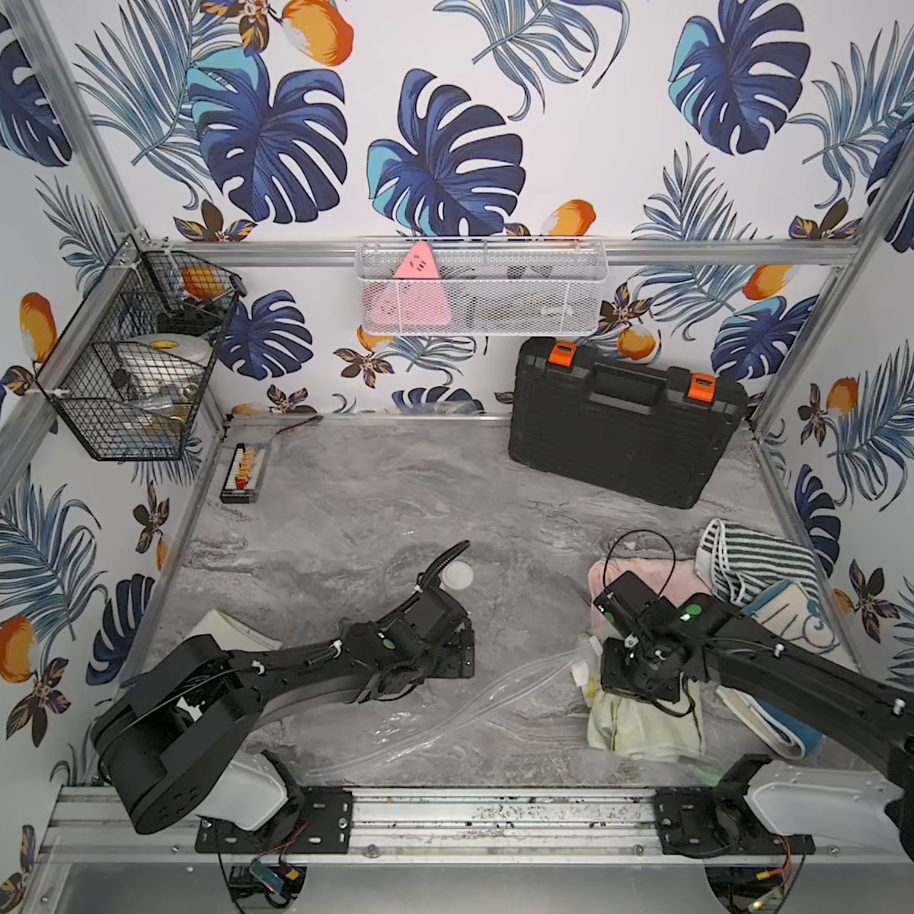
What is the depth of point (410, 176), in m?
0.87
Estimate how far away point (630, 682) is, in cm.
73.5
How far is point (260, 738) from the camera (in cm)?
83.2
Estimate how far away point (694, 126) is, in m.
0.81
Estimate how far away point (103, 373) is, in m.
0.82
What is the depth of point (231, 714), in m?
0.44
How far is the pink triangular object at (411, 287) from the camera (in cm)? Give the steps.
Real size ≈ 12.3 cm
Edges: (411, 247), (411, 327)
Size in the image = 327 - 247 = 80 px
Focal length ≈ 570 px
Depth = focal length · real size / size in the image = 570 · 12.3 / 80 = 87.6 cm
